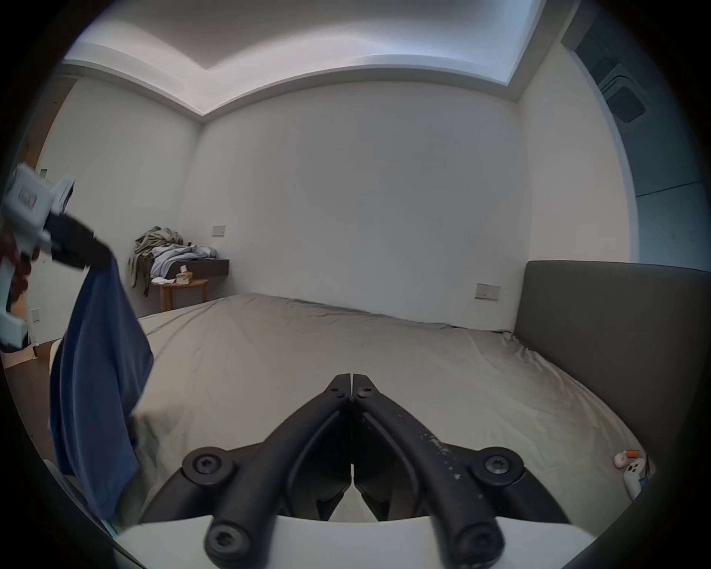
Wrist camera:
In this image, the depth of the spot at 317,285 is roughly one hundred forty-five centimetres.
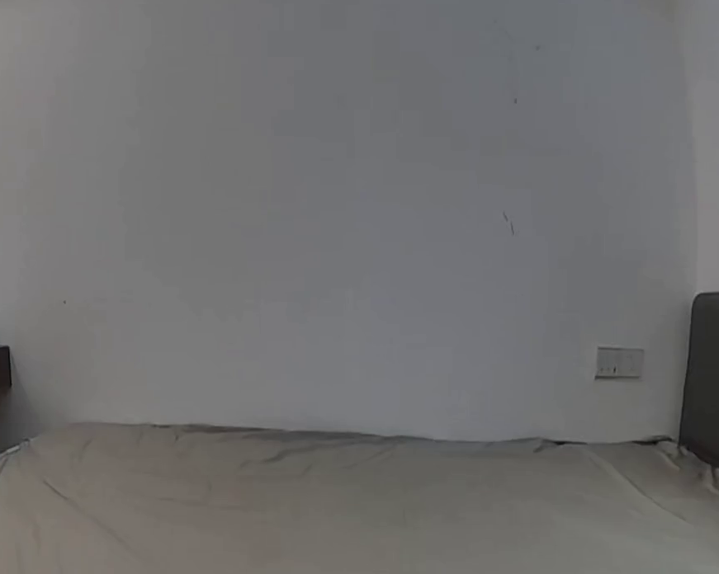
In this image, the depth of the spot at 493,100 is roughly one hundred thirty-six centimetres.
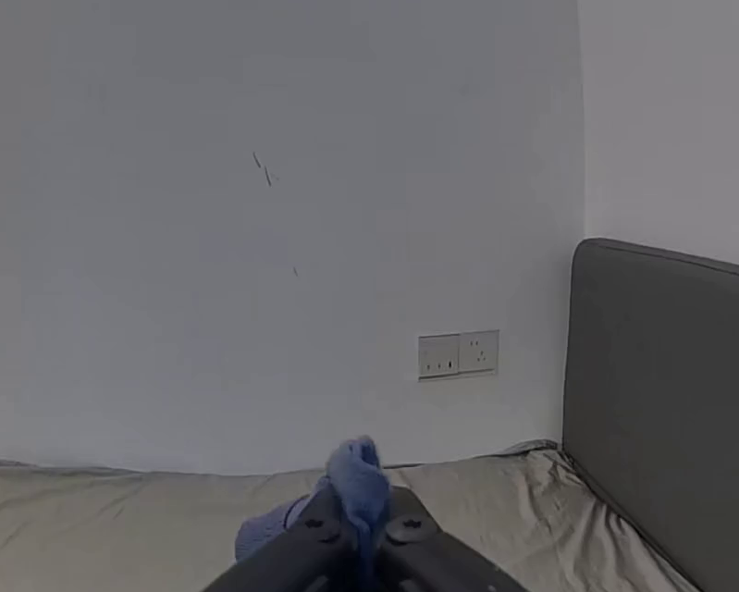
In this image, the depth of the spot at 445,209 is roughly one hundred five centimetres.
